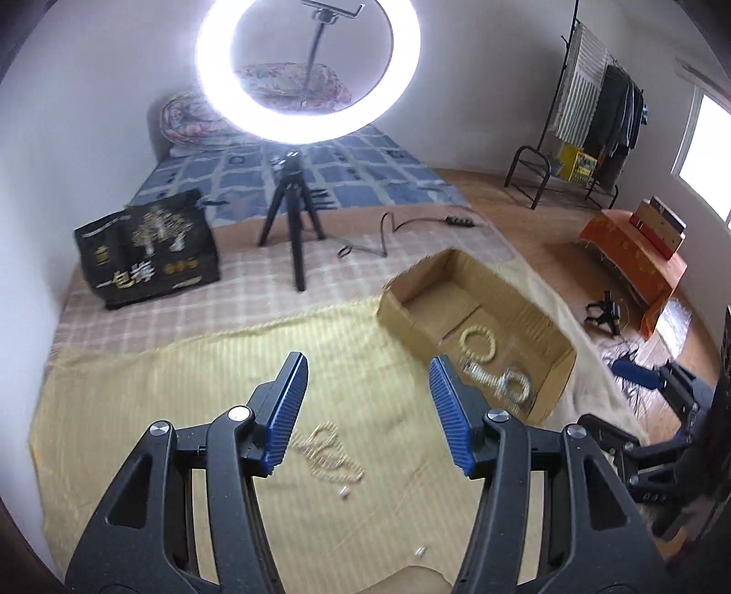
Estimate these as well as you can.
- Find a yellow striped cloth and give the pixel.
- [160, 411]
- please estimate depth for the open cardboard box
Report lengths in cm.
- 41.8 centimetres
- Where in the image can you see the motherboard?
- I can't find the motherboard in this picture.
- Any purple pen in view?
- No
